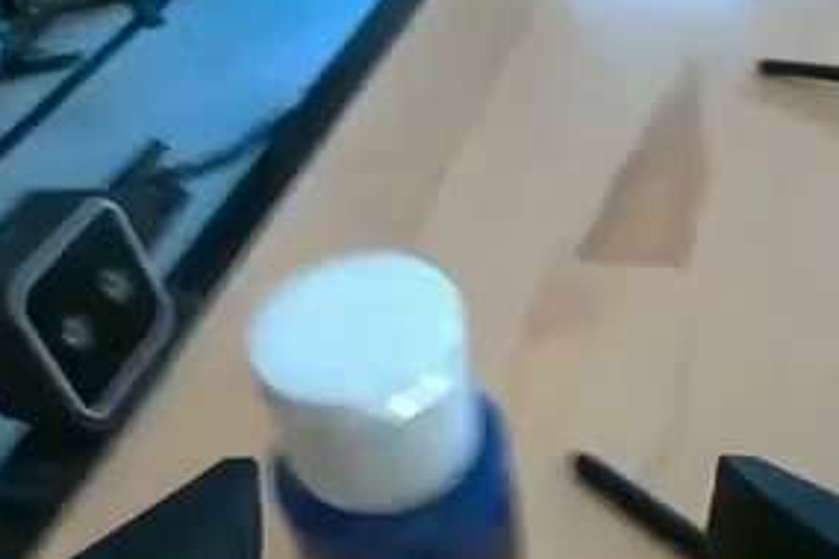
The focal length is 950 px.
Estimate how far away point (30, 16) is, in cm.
272.1
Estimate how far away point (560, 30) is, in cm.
37.6
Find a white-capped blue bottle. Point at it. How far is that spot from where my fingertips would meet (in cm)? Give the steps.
Where the fingertips would meet: pixel (502, 489), depth ~ 10.9 cm
White-capped blue bottle: pixel (395, 492), depth ~ 12.0 cm
Forward = object depth - fingertip depth = 12.0 - 10.9 = 1.1 cm
Right of the fingertips ~ -1.2 cm
Down from the fingertips ~ 0.2 cm
Straight-line distance = sqrt(forward**2 + right**2 + down**2) = sqrt(1.1**2 + (-1.2)**2 + 0.2**2) = 1.6 cm
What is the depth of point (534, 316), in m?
0.259
